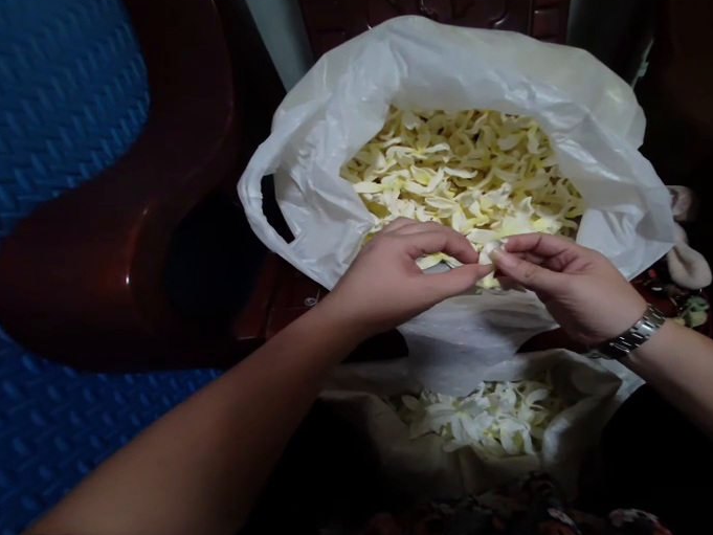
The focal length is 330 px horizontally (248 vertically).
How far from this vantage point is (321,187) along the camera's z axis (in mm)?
384

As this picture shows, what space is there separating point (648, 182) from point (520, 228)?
0.155 m

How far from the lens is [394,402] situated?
533 mm

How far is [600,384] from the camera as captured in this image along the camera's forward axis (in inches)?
14.86

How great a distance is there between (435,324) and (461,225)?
20.1 centimetres

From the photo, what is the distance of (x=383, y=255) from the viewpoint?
0.221 metres

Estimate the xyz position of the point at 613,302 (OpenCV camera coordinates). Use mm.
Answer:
(170, 30, 191)

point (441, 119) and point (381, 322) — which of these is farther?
point (441, 119)

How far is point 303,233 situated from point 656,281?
498 millimetres

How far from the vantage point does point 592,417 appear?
370 millimetres

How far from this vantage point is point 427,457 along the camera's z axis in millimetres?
409

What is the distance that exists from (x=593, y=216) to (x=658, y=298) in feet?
0.579

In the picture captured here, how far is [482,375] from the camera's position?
41.5 centimetres

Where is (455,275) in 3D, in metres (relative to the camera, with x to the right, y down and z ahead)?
(0.067, 0.007, 0.219)

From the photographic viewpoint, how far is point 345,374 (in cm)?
51.4

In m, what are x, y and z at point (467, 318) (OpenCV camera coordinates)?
(0.137, 0.084, 0.394)

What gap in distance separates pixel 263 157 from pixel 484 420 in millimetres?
513

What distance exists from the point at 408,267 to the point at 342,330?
0.232 ft

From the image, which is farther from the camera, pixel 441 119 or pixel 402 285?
pixel 441 119

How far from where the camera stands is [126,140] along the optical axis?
509mm
